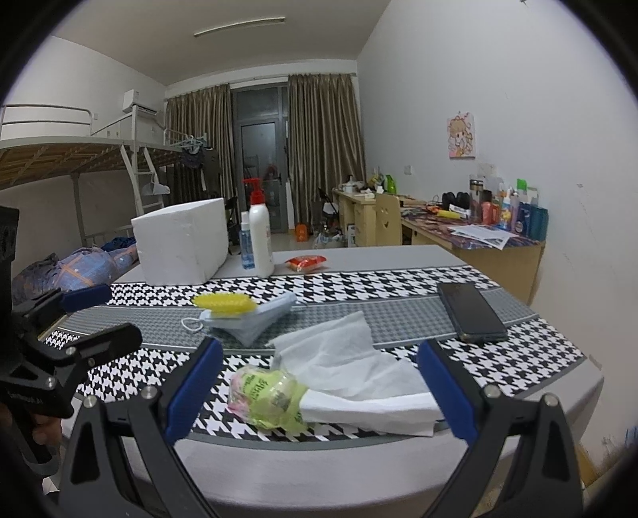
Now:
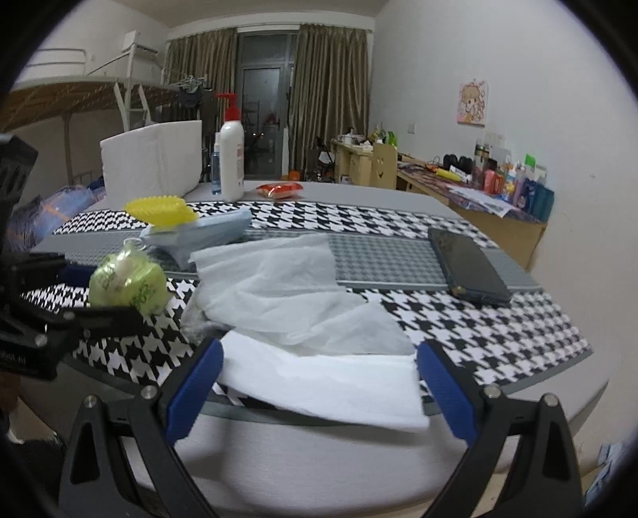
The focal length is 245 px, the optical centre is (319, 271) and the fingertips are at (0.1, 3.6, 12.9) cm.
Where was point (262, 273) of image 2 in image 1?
[325, 351]
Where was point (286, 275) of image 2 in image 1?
[340, 349]
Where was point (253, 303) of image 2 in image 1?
[322, 372]
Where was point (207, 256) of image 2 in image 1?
[282, 341]
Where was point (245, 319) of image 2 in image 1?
[318, 383]
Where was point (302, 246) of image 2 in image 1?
[347, 324]
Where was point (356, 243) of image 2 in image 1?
[381, 309]
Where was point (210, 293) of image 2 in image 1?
[288, 368]
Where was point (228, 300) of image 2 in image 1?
[305, 372]
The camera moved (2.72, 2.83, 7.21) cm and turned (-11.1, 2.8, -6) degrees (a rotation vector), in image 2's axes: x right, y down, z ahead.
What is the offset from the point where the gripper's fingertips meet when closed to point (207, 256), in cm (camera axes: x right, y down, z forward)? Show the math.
Match in image 1: (282, 341)
Lens distortion: too large to triangulate
Depth ≈ 15.5 cm
Right of the camera ≈ -7.6 cm
Down from the camera ≈ -1.1 cm
From the fingertips = (right, down, depth) - fingertips = (-7.6, -1.1, 15.5) - (0.1, 3.6, 12.9) = (-7.7, -4.7, 2.6) cm
Would closing now pinch that exact spot? no
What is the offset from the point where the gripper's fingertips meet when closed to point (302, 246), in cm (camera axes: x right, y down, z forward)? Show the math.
Match in image 1: (347, 324)
Lens distortion: small
Without the rotation = (347, 324) rotated by (11.1, -2.8, 6) degrees = (331, 278)
Shift in y = 278 - 246 = 32 px
Pixels from centre = 278 - 271 = 7 px
Depth = (focal length * move down - pixels from centre * move ahead) / shift = (245 * 2.83 - 7 * 7.21) / 32 = (693.35 - 50.47) / 32 = 642.88 / 32 = 20.1 cm
Right of the camera = (x - centre x) * depth / focal length = (302 - 319) * 20.1 / 245 = -1.4 cm
Down from the camera = (y - centre y) * depth / focal length = (246 - 271) * 20.1 / 245 = -2.1 cm
From the fingertips = (right, down, depth) - fingertips = (-1.4, -2.1, 20.1) - (0.1, 3.6, 12.9) = (-1.5, -5.7, 7.2) cm
Would closing now pinch that exact spot? no
